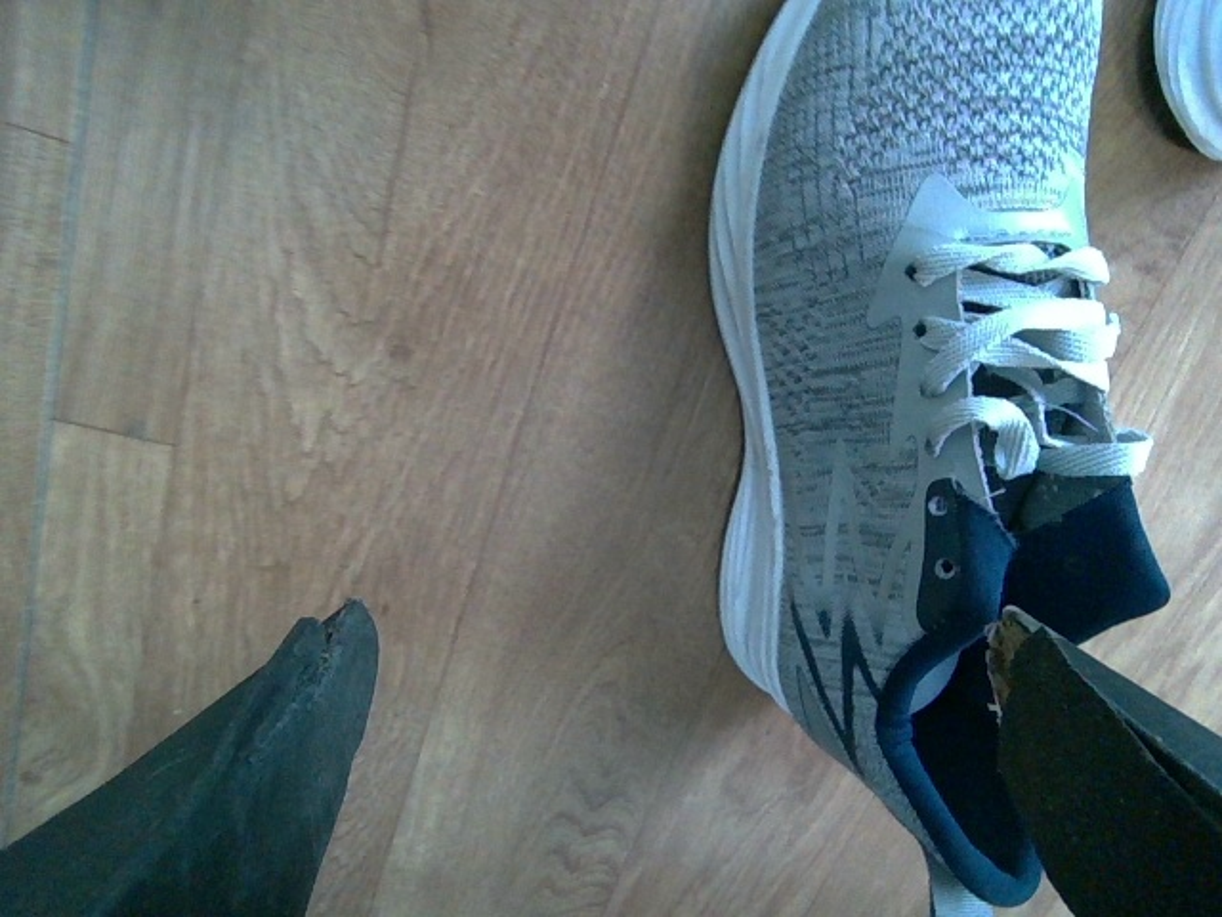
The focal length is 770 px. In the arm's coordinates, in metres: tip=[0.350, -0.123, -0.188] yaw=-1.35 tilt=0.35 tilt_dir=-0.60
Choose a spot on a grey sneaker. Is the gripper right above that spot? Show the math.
Grey sneaker: at (862, 384)
Spot straight below the gripper: (506, 395)
Gap right in the image ≈ 0.080 m
Gap up in the image ≈ 0.016 m
Image right, in the arm's axes = (cos(yaw), sin(yaw)) = (cos(-1.35), sin(-1.35)) = (0.219, -0.976)
Image up, in the arm's axes = (-sin(yaw), cos(yaw)) = (0.976, 0.219)
Move = gap right × image right + gap up × image up = 0.080 × (0.219, -0.976) + 0.016 × (0.976, 0.219) = (0.033, -0.075) m
Goal = tip + move = (0.350, -0.123) + (0.033, -0.075) = (0.383, -0.198) m
Distance to move = √(0.033² + (-0.075)²) = 0.082 m
Lined up (within 0.02 m)? 0.082 ≥ 0.02, so no
